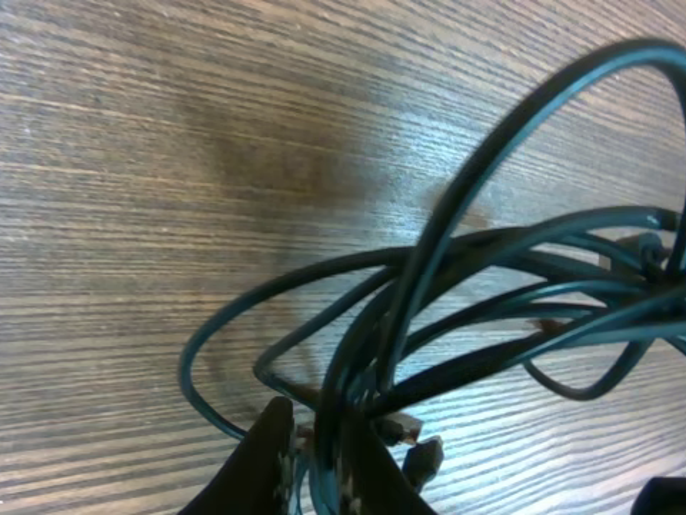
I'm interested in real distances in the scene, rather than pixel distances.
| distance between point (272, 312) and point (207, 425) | 4 cm |
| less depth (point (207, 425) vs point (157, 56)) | point (157, 56) |
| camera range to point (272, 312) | 15 cm |
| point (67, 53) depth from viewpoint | 10 cm |
